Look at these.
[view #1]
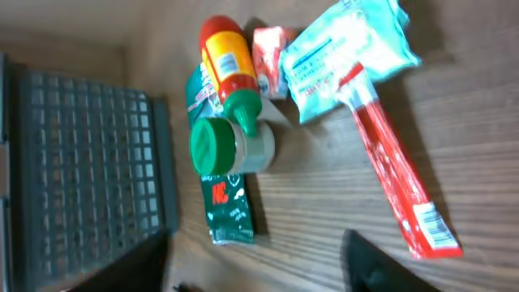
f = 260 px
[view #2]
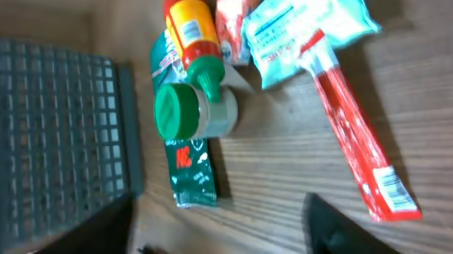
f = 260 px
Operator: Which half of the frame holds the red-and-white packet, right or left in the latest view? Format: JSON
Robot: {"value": "right"}
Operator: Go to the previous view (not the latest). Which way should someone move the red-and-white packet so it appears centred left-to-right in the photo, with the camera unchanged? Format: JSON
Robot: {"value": "left"}
